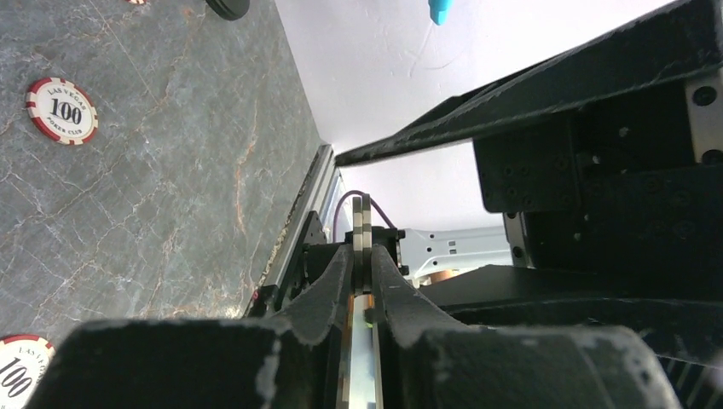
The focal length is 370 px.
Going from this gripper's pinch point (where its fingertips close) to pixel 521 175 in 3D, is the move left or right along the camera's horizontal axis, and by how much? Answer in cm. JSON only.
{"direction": "right", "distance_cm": 7.0}

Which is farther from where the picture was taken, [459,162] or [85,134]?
[459,162]

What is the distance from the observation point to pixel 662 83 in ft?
0.35

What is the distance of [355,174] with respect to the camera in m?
0.80

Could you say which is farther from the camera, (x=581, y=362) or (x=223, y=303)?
(x=223, y=303)

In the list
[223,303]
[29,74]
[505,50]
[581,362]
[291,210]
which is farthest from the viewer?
[505,50]

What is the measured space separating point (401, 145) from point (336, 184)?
24.75 inches

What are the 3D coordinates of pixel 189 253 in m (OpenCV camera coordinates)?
(-0.153, 0.041, 0.315)

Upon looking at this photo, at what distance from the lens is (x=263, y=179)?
0.46m

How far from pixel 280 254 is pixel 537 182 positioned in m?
0.38

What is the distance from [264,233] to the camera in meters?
0.45

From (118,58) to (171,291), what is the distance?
18.0 centimetres

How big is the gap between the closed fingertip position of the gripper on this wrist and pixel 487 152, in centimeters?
7.8

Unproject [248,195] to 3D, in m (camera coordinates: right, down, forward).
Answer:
(-0.136, -0.012, 0.422)

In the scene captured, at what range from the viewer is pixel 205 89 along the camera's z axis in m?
0.37

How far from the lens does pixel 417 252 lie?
47.6cm

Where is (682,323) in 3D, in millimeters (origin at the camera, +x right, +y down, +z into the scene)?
(97, 36, 112)

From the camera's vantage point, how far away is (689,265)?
0.399 ft

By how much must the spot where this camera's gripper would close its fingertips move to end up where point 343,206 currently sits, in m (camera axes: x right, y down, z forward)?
(-0.050, -0.017, 0.632)

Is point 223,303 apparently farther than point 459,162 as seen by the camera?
No

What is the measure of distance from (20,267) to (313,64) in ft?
1.80

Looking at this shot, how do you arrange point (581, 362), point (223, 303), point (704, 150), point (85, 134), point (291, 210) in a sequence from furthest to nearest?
1. point (291, 210)
2. point (223, 303)
3. point (85, 134)
4. point (704, 150)
5. point (581, 362)

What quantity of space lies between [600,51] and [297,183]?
485 millimetres

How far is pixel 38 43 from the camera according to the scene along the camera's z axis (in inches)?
8.47

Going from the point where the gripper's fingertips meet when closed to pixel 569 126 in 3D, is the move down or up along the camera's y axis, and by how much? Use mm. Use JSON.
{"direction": "up", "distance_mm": 49}

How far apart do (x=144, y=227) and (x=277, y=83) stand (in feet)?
1.11

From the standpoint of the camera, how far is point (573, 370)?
0.03m
